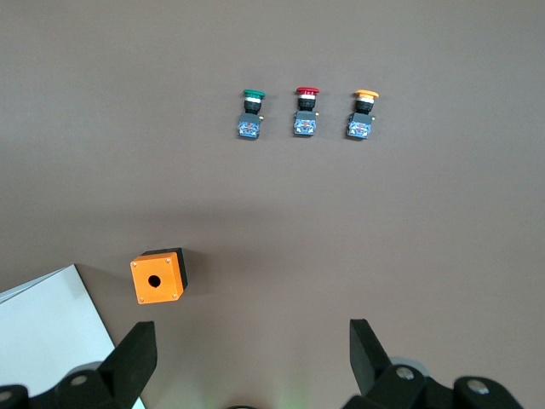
Query: How far should the hand move laterally to line up with the orange box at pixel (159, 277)?
Result: It comes to 18.1 cm to the left.
Query: How much does the wrist need to advance for the fingertips to be even with the orange box?
Result: Still 38.8 cm.
